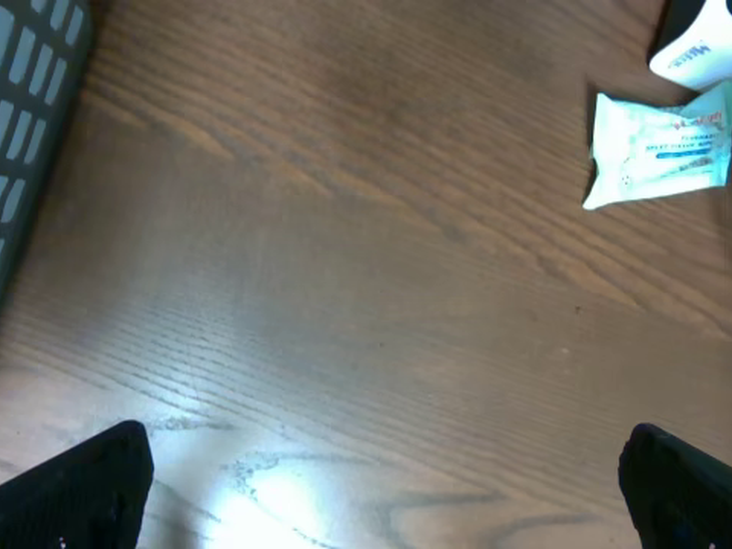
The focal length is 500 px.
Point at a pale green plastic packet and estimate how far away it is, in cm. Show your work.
Location: (662, 147)
Endpoints: (591, 152), (731, 138)
Size in the image = sqrt((731 - 591)**2 + (152 - 138)**2) = 141 px
Actual size ~ 11.2 cm
Depth = focal length * actual size / size in the image = 500 * 11.2 / 141 = 39.7 cm
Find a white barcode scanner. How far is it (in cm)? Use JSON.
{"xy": [726, 38], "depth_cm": 34.9}
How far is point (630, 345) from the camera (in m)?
0.418
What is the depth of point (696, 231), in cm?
42.2
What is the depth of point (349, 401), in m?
0.377
